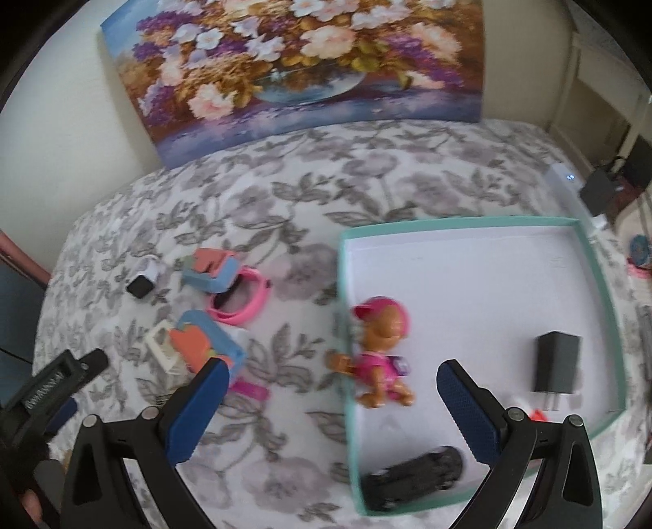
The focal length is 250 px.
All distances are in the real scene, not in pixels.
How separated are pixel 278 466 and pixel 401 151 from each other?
0.38 metres

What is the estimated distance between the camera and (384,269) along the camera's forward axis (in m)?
0.22

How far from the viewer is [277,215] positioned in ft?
0.90

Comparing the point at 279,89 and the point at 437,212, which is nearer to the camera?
the point at 437,212

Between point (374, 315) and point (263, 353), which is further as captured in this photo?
point (263, 353)

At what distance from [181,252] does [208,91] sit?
26.8 cm

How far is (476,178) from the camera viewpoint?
0.26 meters

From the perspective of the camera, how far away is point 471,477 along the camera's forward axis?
0.14m

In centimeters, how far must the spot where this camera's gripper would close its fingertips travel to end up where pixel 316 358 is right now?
7.9

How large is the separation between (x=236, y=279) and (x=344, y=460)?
0.20m

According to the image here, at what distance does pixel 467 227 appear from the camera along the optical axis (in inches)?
8.26

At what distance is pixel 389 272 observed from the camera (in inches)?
8.74

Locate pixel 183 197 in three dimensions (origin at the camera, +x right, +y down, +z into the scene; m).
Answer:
(-0.236, -0.143, 0.333)

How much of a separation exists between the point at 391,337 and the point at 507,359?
117 mm

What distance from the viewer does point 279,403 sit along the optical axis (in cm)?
19.2

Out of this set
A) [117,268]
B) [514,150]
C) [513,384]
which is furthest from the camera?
[117,268]

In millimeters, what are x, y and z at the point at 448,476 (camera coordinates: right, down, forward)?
(84, 136, 125)

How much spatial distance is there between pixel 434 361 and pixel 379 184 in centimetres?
20.1

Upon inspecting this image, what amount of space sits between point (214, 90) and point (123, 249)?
0.30 m

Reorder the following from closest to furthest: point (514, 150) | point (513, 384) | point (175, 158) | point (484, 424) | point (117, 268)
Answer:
point (484, 424)
point (513, 384)
point (514, 150)
point (117, 268)
point (175, 158)

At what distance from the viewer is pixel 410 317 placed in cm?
20.3

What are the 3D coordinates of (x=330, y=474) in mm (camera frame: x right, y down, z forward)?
(0, 151, 160)

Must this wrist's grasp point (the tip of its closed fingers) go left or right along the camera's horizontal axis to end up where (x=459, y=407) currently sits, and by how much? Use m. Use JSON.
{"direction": "right", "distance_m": 0.050}

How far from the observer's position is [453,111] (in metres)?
0.30

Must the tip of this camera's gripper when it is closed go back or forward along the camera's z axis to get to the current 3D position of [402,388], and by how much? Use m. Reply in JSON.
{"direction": "forward", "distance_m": 0.039}

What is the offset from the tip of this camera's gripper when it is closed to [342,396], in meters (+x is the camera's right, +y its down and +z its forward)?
(0.008, 0.052, 0.058)

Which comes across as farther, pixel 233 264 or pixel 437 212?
pixel 437 212
